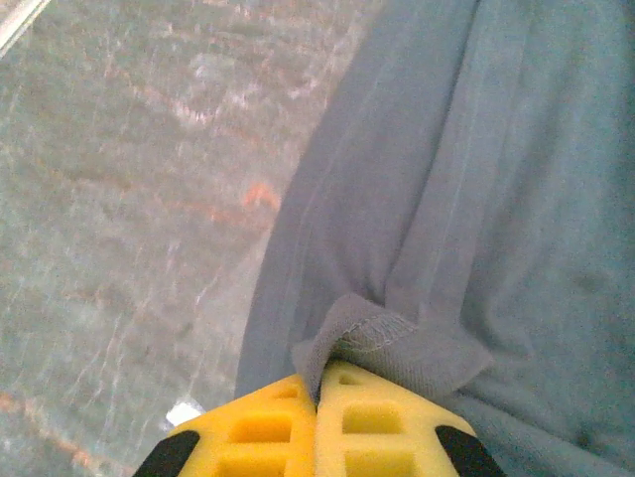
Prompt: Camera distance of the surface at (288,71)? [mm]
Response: 196mm

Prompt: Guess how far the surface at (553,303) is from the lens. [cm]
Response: 16.4cm

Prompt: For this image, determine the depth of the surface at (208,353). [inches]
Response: 7.2in

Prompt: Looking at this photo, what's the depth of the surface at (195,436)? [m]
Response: 0.063m

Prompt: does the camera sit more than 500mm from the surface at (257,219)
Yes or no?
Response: no

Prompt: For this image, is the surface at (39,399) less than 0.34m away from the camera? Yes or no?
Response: yes

